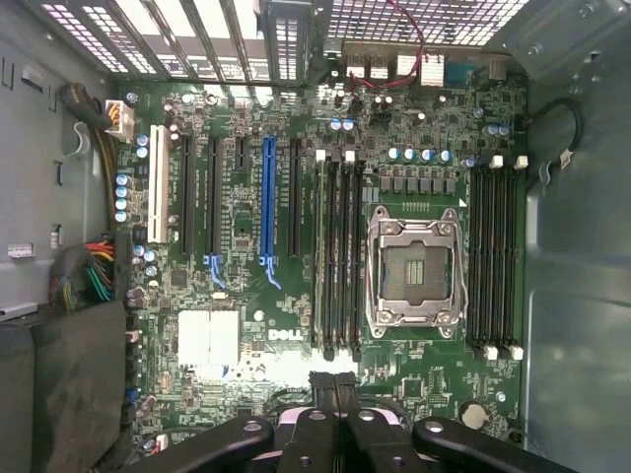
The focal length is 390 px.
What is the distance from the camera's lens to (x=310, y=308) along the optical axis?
30.3 centimetres

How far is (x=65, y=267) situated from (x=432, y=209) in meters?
0.258

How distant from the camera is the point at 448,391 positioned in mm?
310

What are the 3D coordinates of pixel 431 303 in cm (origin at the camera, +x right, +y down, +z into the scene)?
(9.1, 4.9, 30.4)

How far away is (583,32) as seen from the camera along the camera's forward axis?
210 millimetres

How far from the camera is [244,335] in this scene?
0.300 meters

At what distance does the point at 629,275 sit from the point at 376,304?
0.523 ft

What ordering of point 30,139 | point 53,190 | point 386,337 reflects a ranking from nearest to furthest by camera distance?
point 30,139 → point 53,190 → point 386,337

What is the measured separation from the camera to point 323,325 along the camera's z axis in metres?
0.301

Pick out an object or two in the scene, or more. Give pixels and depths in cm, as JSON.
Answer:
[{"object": "socket", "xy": [414, 271], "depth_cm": 30.5}]

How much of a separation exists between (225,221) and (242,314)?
74 mm

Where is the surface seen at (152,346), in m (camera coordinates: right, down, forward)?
(-0.125, 0.081, 0.297)

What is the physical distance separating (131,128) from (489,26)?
259 millimetres

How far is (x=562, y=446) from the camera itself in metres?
0.268

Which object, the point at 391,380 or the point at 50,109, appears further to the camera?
the point at 391,380

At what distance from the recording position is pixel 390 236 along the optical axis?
29.9 centimetres

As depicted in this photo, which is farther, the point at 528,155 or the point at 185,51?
the point at 528,155

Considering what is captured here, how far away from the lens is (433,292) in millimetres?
306
